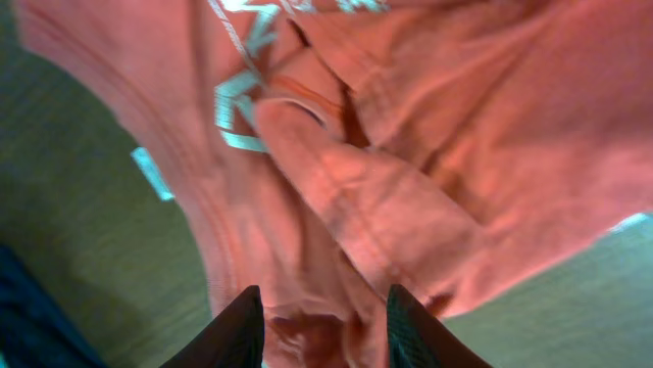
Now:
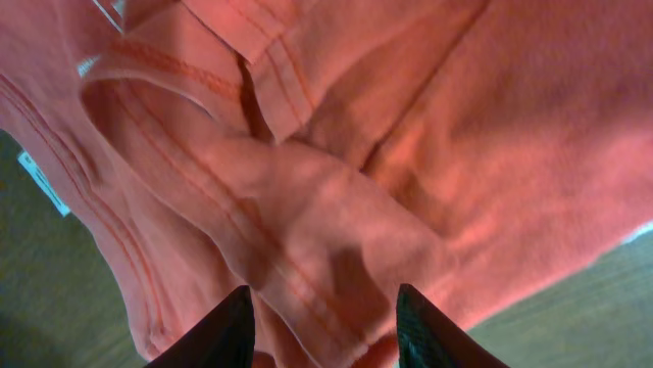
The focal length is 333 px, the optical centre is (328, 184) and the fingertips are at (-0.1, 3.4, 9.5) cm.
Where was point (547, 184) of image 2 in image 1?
[559, 186]
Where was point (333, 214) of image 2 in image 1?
[405, 203]
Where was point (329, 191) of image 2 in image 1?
[403, 186]
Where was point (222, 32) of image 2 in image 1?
[338, 70]
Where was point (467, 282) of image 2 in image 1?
[496, 259]
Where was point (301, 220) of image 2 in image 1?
[384, 206]
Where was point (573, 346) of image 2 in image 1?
[574, 313]
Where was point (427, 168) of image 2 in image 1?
[471, 171]
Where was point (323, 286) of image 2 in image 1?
[396, 255]
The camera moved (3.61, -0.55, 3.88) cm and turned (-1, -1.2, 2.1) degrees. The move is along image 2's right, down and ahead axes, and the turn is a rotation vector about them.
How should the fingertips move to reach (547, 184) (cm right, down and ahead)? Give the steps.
In image 1: (559, 186)
Lens distortion: small, but the shift is too small to rely on once the turn is undone
Depth ≈ 11.0 cm
Right of the camera = (x - centre x) · depth / focal length = (547 - 328) · 11.0 / 333 = 7.2 cm
Down from the camera = (y - centre y) · depth / focal length = (184 - 184) · 11.0 / 333 = 0.0 cm
Offset = (right, down, depth) - fingertips = (7.2, 0.0, 11.0) - (-0.1, 3.4, 9.5) = (7.3, -3.4, 1.5) cm
Between the fingers? no
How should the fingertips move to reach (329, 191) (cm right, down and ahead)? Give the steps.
In image 1: (403, 186)
Lens distortion: small
Corrected for the turn = (403, 186) rotated by (1, 1.2, -2.1) degrees = (410, 177)
Shift in x = 410 - 329 = 81 px
Pixels from centre = 410 - 328 = 82 px
Depth = (focal length · move right - pixels from centre · move ahead) / shift = (333 · 3.61 - 82 · 3.88) / 81 = (1202.13 - 318.16) / 81 = 883.97 / 81 = 10.9 cm
Right of the camera = (x - centre x) · depth / focal length = (329 - 328) · 10.9 / 333 = 0.0 cm
Down from the camera = (y - centre y) · depth / focal length = (191 - 184) · 10.9 / 333 = 0.2 cm
Offset = (right, down, depth) - fingertips = (0.0, 0.2, 10.9) - (-0.1, 3.4, 9.5) = (0.1, -3.2, 1.4) cm
Between the fingers? no
